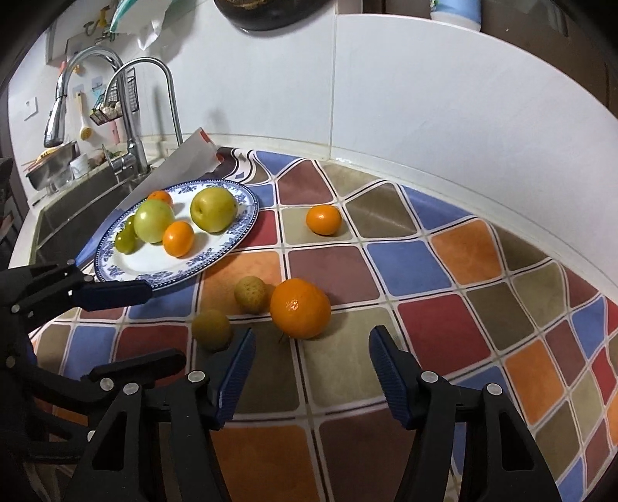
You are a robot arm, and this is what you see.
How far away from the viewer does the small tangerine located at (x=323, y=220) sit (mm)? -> About 228 mm from the camera.
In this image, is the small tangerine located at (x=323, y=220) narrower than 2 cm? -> no
